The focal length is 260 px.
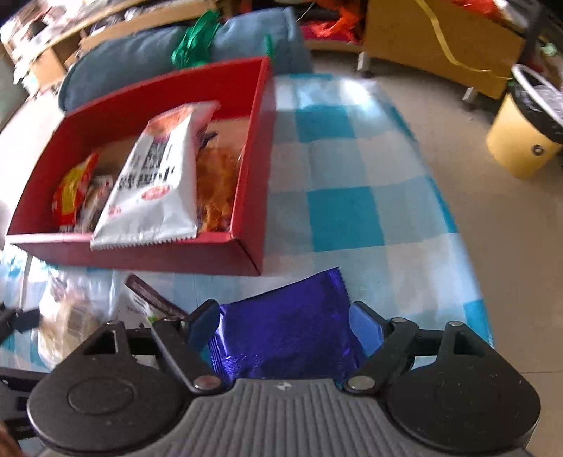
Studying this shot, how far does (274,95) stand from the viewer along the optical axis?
0.230m

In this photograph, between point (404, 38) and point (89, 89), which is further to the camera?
point (404, 38)

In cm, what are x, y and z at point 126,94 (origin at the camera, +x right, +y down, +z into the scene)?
(-17.4, -16.5, 21.6)

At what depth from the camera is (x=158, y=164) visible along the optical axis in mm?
156

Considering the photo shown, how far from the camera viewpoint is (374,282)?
7.19 inches

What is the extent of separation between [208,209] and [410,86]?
851mm

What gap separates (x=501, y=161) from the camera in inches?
21.51

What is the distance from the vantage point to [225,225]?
0.596 feet

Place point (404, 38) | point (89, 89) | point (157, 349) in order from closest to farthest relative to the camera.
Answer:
1. point (157, 349)
2. point (89, 89)
3. point (404, 38)

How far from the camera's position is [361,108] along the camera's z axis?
9.57 inches

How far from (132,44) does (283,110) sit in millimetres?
274

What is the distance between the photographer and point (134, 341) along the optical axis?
0.256ft

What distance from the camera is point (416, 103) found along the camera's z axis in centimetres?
65.0

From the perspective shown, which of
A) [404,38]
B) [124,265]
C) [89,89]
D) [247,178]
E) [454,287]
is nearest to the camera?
[247,178]

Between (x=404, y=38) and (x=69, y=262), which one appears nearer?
(x=69, y=262)

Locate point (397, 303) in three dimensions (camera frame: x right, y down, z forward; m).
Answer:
(0.083, 0.043, 0.176)

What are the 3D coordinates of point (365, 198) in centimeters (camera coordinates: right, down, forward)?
(6.7, -3.8, 20.8)

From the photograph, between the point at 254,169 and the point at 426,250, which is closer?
the point at 254,169

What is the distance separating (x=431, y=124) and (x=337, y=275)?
27.14 inches

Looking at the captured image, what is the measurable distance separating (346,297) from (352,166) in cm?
11.6

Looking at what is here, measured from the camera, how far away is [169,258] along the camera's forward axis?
0.160 metres

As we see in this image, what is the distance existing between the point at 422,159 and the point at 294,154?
0.120m

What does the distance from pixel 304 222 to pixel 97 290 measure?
20.0 cm
